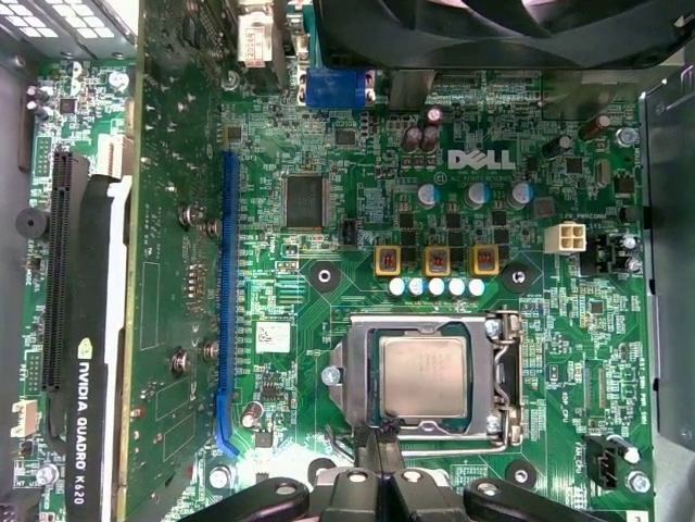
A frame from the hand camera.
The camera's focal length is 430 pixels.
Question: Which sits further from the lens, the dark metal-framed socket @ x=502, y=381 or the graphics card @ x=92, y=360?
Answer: The dark metal-framed socket.

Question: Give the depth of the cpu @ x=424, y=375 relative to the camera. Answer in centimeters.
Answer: 16.0 cm.

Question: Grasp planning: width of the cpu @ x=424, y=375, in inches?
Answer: 1.2 in.

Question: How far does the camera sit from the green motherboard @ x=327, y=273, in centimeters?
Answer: 16.8 cm.

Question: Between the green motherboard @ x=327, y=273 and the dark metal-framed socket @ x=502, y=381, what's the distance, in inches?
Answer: 3.1 in.

